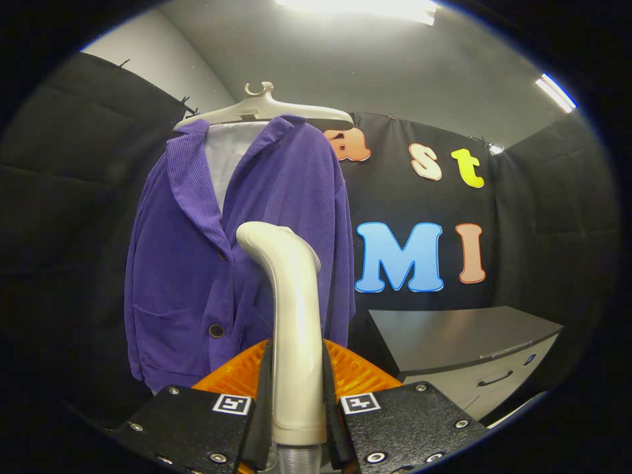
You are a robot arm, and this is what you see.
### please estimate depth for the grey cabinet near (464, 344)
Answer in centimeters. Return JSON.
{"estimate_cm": 29.7}

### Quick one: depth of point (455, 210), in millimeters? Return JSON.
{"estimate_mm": 837}

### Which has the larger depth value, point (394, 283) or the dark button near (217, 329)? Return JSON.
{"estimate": "point (394, 283)"}

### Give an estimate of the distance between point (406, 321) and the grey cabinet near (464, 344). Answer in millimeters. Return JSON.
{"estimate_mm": 166}

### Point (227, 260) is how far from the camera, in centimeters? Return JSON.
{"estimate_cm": 26.5}

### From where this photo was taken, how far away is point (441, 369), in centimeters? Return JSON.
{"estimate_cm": 23.4}

